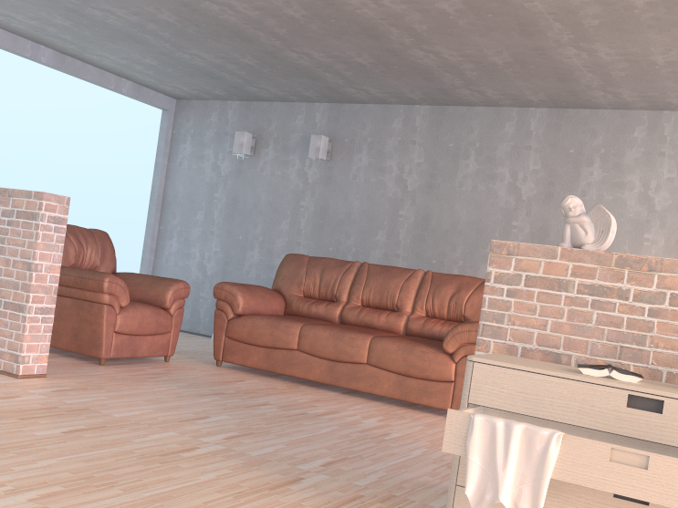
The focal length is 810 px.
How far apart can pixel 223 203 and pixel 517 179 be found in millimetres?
3054

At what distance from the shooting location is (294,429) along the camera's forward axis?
13.7ft

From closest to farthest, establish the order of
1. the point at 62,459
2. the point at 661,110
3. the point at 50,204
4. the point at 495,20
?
the point at 62,459 < the point at 50,204 < the point at 495,20 < the point at 661,110

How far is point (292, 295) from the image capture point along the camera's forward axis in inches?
262

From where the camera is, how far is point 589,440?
7.95 feet

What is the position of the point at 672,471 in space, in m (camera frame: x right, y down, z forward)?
(0.94, 0.61, 2.32)

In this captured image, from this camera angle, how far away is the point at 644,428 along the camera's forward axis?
2.55 meters

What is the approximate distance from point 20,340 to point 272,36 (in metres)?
2.83

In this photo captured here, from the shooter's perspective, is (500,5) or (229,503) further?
(500,5)

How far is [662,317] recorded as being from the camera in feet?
9.80

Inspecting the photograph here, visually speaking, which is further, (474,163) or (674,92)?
(474,163)

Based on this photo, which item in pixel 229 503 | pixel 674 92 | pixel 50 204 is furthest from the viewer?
pixel 674 92

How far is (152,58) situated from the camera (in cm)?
704

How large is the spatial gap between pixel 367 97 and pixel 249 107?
148 cm

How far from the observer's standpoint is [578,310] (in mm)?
3120

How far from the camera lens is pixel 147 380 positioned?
5023 millimetres

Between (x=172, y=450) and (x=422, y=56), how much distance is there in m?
3.62

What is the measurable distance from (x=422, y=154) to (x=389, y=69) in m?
1.23

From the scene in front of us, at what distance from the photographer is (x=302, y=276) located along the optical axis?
6.68 meters

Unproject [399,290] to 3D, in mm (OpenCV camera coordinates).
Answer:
(465, 284, 6292)

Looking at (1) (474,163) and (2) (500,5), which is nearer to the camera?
(2) (500,5)

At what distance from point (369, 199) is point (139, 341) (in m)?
2.84

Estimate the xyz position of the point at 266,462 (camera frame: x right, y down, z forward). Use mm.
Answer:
(-304, 882, 3382)
